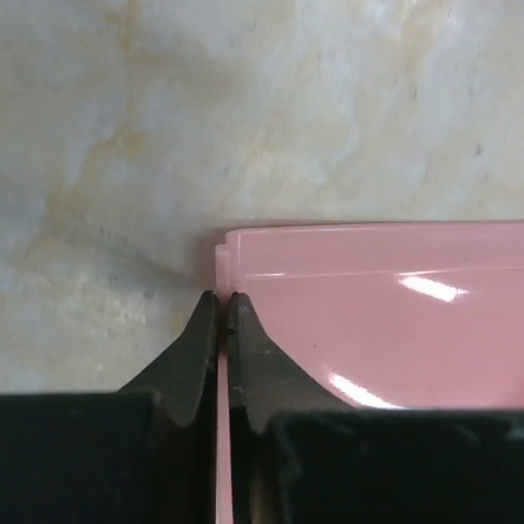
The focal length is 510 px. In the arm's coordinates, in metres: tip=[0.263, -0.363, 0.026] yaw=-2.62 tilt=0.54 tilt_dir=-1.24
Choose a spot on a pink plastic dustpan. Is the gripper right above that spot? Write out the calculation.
Pink plastic dustpan: pixel (428, 314)
Spot straight below the gripper: (222, 290)
Error right in the picture ≈ 0.070 m
Error up in the picture ≈ -0.013 m
Picture right, in the arm's axes = (cos(yaw), sin(yaw)) = (cos(-2.62), sin(-2.62)) = (-0.867, -0.498)
Picture up, in the arm's axes = (-sin(yaw), cos(yaw)) = (0.498, -0.867)
Move = error right × picture right + error up × picture up = 0.070 × (-0.867, -0.498) + (-0.013) × (0.498, -0.867) = (-0.067, -0.024) m
Target = tip + move = (0.263, -0.363) + (-0.067, -0.024) = (0.196, -0.387) m
Distance to move = √((-0.067)² + (-0.024)²) = 0.071 m
Lined up (within 0.02 m)? 0.071 ≥ 0.02, so no
